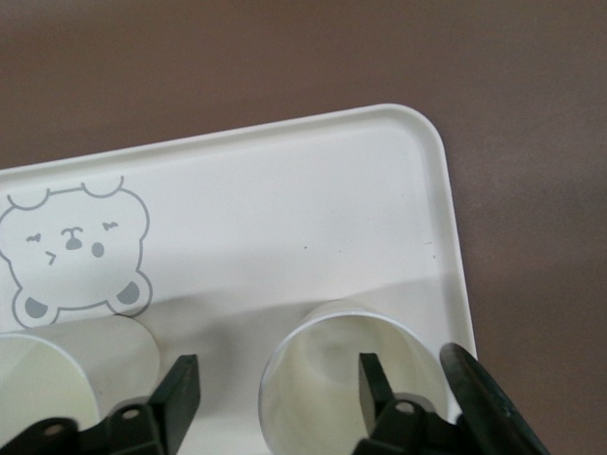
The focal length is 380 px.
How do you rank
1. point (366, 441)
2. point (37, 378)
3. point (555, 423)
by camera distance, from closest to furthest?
1. point (366, 441)
2. point (37, 378)
3. point (555, 423)

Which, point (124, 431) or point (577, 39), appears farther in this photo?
point (577, 39)

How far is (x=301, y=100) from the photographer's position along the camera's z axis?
235 mm

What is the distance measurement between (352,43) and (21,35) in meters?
0.21

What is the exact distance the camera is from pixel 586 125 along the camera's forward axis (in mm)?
225

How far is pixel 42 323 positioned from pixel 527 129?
325 millimetres

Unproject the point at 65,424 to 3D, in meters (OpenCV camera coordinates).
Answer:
(-0.066, 0.055, 0.104)

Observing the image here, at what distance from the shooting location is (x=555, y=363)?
224 mm

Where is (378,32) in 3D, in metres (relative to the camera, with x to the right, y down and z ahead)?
(0.047, -0.121, 0.234)

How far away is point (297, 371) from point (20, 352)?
142 millimetres

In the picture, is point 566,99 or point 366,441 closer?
point 366,441

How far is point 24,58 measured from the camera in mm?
246

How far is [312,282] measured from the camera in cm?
23.0

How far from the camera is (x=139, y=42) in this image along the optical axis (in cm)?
24.2

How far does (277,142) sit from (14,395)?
192mm

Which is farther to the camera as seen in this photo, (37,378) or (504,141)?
(504,141)

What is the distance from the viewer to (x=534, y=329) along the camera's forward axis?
22.5 centimetres

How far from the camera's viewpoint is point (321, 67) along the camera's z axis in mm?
235

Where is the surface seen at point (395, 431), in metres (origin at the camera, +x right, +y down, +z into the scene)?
(0.024, 0.054, 0.098)

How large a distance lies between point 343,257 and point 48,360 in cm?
17.1

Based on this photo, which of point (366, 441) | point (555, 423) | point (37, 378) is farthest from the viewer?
point (555, 423)

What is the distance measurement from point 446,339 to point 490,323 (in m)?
0.03

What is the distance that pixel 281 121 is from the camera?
23.0cm
